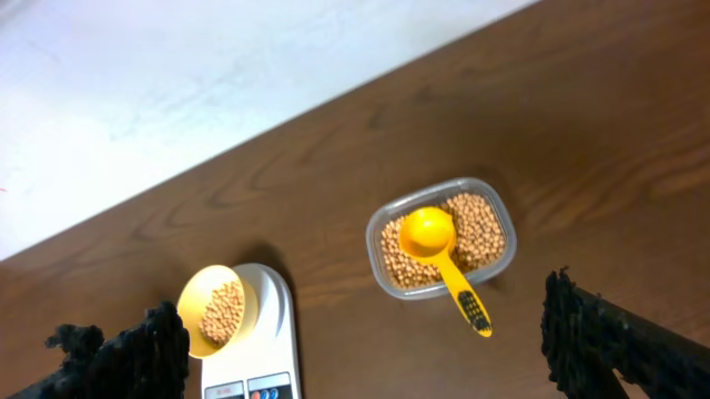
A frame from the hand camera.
farther from camera: the surface at (611, 53) or the surface at (250, 213)?
=> the surface at (250, 213)
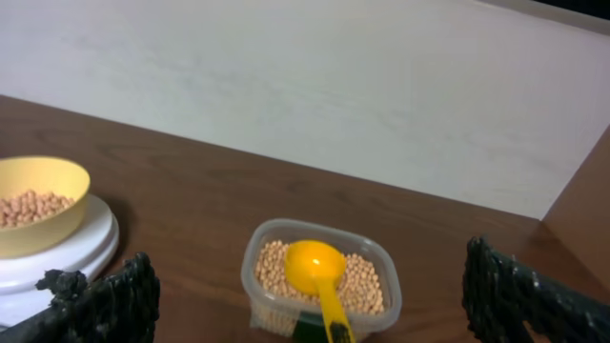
farther from camera: the surface at (264, 149) or the surface at (105, 216)?
=> the surface at (264, 149)
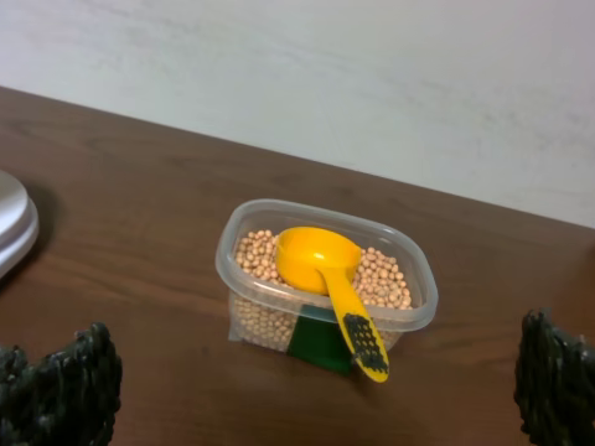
farther from camera: the surface at (249, 236) or the surface at (399, 29)?
=> the surface at (399, 29)
